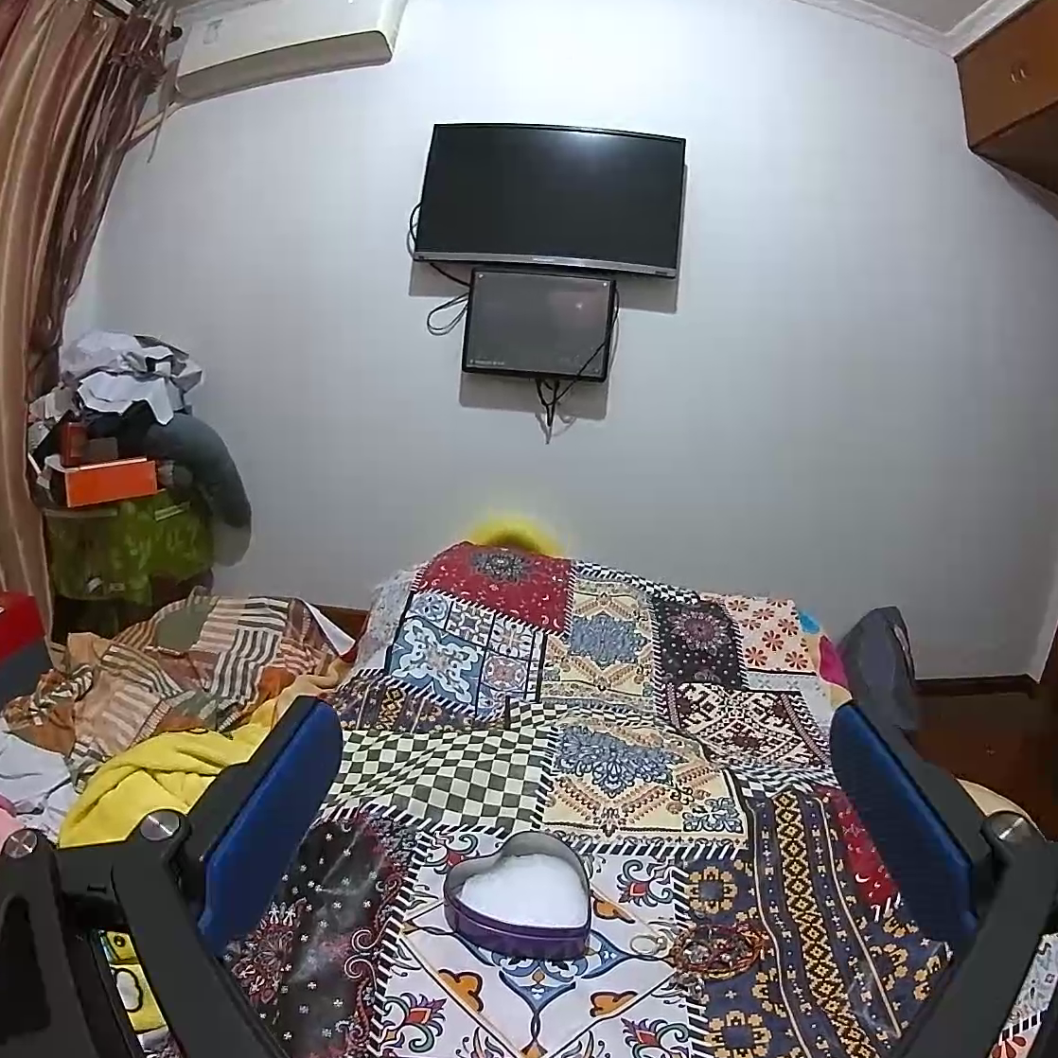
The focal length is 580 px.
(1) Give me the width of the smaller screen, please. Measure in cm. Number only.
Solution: 38.3
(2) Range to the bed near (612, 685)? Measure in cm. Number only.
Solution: 80.4
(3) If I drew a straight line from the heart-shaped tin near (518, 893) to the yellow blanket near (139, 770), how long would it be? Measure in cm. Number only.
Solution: 40.4
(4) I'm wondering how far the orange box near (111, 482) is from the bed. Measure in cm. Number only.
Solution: 136.7
